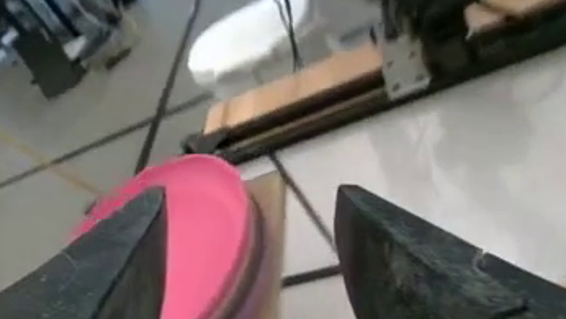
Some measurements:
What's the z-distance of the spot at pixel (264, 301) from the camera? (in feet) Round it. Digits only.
1

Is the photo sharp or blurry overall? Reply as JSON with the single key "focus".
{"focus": "blurry"}

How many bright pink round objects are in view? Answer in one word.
One

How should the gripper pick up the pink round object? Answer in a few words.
Grip it gently by the rim

